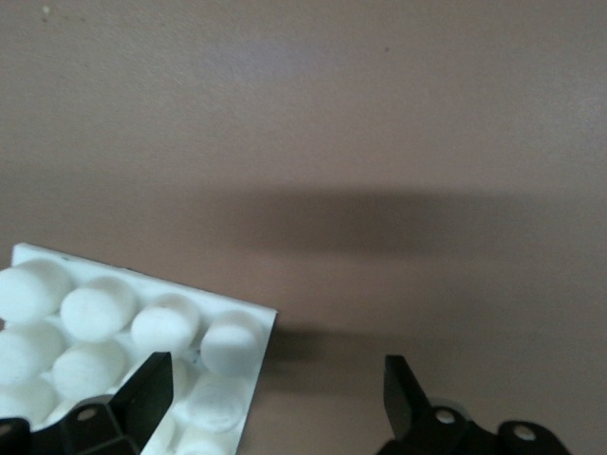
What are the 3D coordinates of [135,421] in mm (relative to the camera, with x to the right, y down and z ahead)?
(-55, 62, 117)

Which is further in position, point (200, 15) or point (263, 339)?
point (263, 339)

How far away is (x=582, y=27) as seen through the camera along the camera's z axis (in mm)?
158

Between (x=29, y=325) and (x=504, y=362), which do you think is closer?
(x=29, y=325)

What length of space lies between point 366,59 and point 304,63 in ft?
0.09

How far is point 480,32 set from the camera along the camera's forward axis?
15.9 cm

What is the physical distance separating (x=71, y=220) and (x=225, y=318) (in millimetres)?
89

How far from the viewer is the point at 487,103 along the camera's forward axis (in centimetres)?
16.5

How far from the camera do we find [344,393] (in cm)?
19.4

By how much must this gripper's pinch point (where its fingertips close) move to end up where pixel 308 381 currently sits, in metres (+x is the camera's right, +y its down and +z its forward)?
(0.012, 0.020, 0.028)

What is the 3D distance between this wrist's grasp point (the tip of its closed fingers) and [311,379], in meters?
0.04

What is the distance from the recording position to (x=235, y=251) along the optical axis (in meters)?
0.18

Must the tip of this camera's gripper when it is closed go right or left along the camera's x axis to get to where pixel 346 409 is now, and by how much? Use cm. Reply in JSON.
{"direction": "right", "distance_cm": 3.3}

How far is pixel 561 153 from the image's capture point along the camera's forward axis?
6.64 inches

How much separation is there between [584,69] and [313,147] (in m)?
0.12

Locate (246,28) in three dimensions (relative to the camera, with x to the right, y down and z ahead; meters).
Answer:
(-0.026, -0.087, 0.159)

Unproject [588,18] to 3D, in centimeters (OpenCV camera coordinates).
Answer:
(12.2, -9.1, 15.7)

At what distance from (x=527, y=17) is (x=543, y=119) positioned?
4.4 centimetres

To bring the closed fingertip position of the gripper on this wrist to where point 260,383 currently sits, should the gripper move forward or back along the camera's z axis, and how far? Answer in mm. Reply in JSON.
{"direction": "forward", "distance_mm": 29}

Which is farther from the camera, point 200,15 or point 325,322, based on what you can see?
point 325,322

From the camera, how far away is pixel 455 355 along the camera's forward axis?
0.19 metres

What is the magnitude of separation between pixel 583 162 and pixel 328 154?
0.12m

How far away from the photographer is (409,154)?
169 mm

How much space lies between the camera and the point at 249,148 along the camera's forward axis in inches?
6.65

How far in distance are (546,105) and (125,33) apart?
190 millimetres
